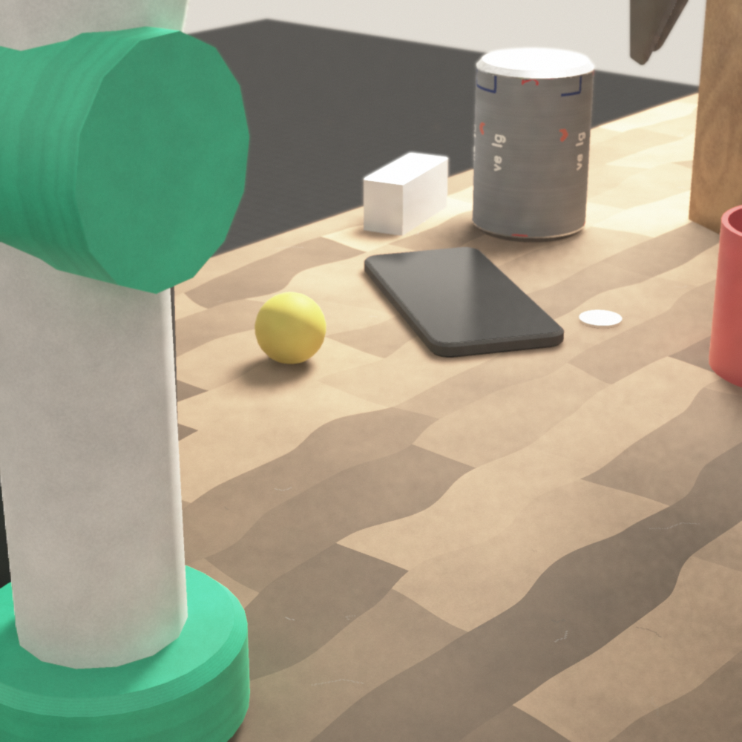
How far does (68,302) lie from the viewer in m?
0.431

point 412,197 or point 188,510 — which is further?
point 412,197

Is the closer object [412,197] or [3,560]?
[3,560]

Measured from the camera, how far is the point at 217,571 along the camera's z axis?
0.600m

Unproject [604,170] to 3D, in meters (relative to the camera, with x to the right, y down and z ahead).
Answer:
(0.173, -0.148, 1.142)

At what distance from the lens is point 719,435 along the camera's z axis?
0.716 meters

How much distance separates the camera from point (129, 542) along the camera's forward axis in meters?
0.465

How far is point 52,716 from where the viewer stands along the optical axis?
46.1 centimetres

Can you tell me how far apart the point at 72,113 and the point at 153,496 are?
127 millimetres

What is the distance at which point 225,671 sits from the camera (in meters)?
0.484

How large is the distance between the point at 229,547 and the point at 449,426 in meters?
0.149

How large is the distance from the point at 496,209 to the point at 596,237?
0.225ft

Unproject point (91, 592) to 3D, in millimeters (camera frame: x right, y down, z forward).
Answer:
(-84, 67, 467)

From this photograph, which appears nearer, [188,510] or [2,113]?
[2,113]

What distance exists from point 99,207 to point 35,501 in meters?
0.103

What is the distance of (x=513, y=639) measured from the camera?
0.555 m

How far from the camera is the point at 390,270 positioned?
35.70 inches
